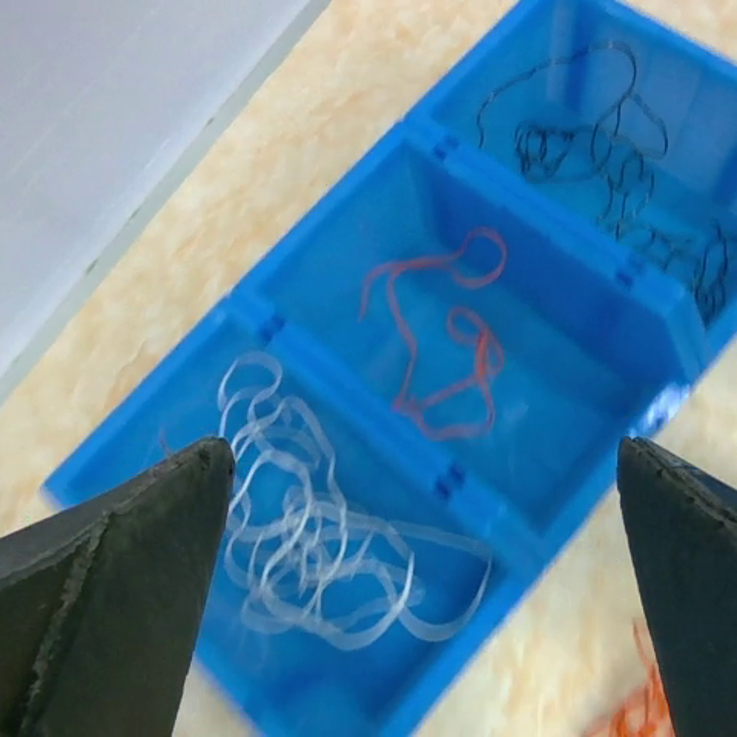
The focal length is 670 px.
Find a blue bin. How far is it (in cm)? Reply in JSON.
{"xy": [495, 306], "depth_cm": 48.6}
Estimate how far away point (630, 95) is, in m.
0.46
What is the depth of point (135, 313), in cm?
52.4
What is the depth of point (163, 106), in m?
0.55
